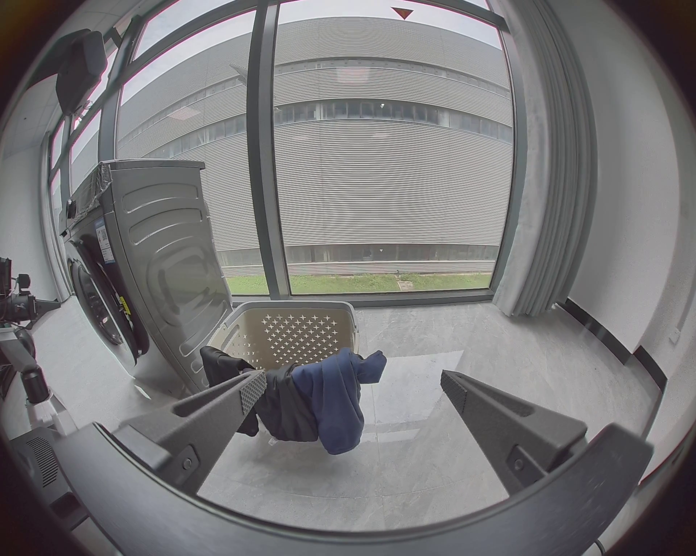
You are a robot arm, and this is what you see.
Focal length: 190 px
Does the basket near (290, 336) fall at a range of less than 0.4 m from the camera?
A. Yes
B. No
B
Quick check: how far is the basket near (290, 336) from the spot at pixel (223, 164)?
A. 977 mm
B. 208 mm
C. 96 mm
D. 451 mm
A
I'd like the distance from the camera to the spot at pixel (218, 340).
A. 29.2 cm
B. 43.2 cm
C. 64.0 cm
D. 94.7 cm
B
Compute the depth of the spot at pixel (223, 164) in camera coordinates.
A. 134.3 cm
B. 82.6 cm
B
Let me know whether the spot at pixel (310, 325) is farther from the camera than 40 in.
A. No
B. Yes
A
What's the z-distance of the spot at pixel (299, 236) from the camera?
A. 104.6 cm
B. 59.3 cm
A
